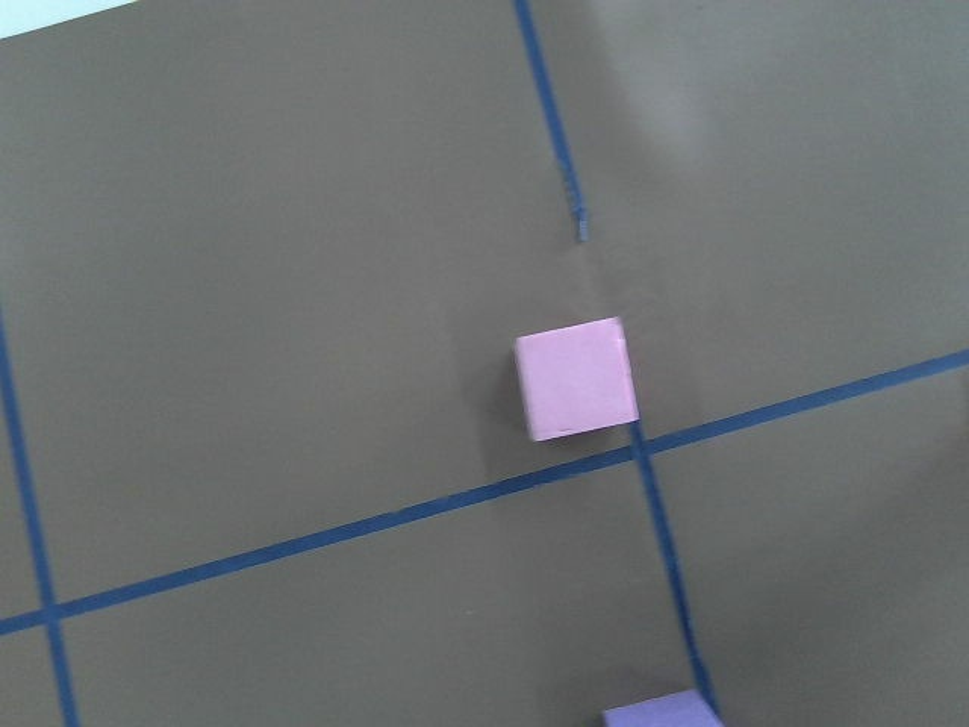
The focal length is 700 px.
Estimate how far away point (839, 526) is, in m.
0.455
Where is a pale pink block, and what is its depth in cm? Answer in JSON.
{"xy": [573, 370], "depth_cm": 39.2}
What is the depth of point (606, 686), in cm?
44.4
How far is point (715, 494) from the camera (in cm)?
45.5
